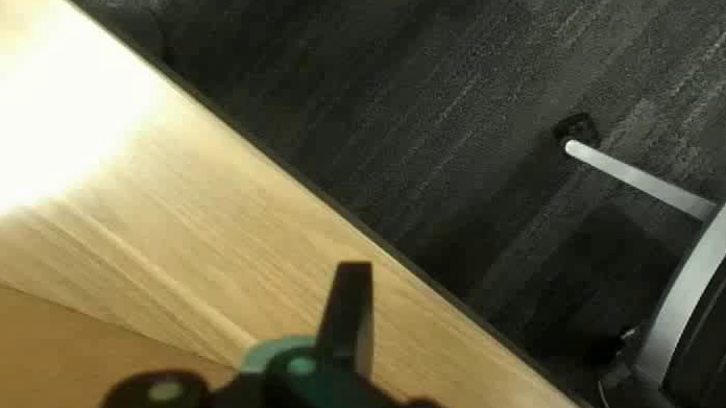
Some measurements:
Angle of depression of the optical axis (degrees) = 77 deg
